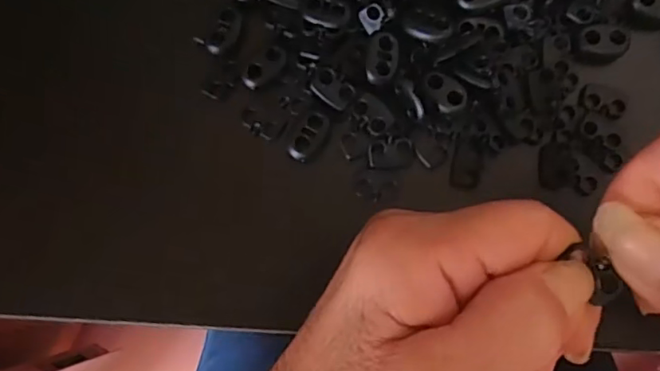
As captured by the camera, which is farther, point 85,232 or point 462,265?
point 85,232

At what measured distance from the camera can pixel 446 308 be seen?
0.147m

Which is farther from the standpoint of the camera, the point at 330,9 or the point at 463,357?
the point at 330,9

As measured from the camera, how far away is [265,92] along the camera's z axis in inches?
9.06

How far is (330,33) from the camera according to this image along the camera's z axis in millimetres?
226

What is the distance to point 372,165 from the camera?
224mm

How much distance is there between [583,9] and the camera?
0.230 m

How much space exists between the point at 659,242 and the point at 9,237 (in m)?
0.442

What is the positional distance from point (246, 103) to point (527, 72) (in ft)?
0.375

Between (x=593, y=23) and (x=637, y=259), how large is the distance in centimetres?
12.5

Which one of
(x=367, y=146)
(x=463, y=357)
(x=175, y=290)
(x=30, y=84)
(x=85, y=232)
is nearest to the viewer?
(x=463, y=357)

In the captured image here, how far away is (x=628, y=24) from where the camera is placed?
23.4 centimetres

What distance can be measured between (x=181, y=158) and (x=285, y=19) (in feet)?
1.195

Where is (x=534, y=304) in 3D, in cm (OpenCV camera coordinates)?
(5.1, 3.0, 13.9)

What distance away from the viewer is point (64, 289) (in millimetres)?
493

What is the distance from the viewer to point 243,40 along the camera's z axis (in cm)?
23.5

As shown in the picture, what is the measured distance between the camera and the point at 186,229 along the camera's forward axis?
58.1 centimetres

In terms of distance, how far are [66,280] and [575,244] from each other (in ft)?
1.490

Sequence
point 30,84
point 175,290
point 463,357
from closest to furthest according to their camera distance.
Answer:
1. point 463,357
2. point 30,84
3. point 175,290

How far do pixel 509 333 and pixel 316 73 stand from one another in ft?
0.420

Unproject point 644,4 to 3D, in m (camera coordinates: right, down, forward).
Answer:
(0.128, -0.074, 0.228)

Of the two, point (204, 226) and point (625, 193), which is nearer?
point (625, 193)

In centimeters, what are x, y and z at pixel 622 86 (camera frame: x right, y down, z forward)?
(12.1, -4.1, 23.1)
